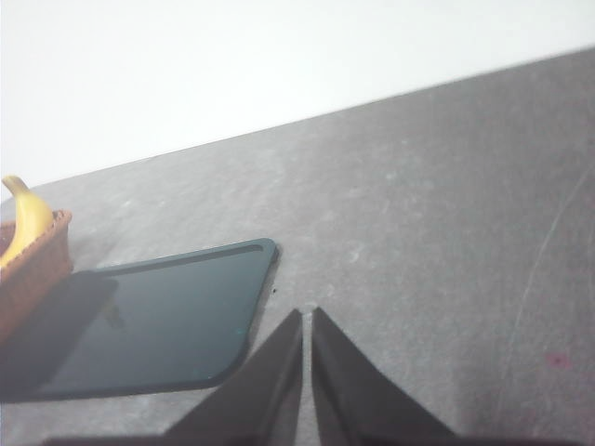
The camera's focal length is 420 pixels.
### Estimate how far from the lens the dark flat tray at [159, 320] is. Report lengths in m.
0.361 m.

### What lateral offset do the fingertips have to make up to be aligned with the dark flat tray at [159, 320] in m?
Left 0.125 m.

